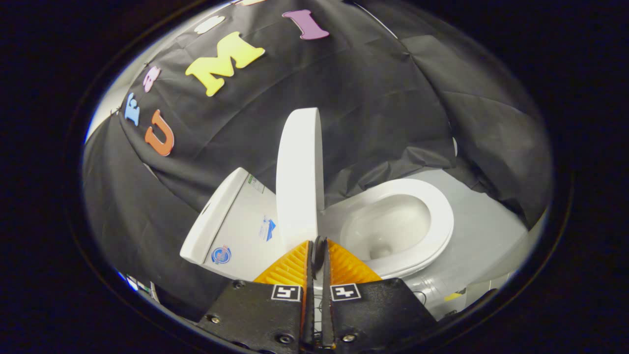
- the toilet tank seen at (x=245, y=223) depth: 37.6 cm
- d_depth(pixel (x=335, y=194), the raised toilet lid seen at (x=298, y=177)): 108.3 cm
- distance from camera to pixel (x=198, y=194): 96.4 cm
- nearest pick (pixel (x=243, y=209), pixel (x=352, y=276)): pixel (x=352, y=276)
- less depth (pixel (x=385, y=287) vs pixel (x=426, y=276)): pixel (x=385, y=287)
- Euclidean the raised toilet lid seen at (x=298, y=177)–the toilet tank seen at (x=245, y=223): 32.9 cm
